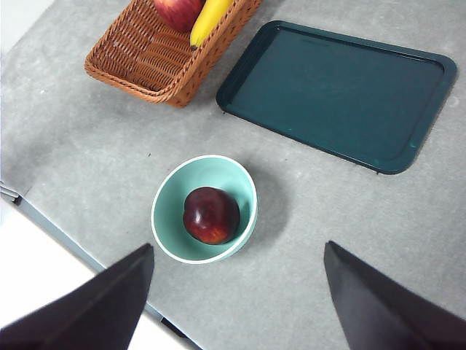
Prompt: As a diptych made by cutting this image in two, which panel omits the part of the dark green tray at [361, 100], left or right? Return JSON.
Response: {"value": "left"}

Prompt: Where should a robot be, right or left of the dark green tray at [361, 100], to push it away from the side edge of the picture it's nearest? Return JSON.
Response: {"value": "right"}

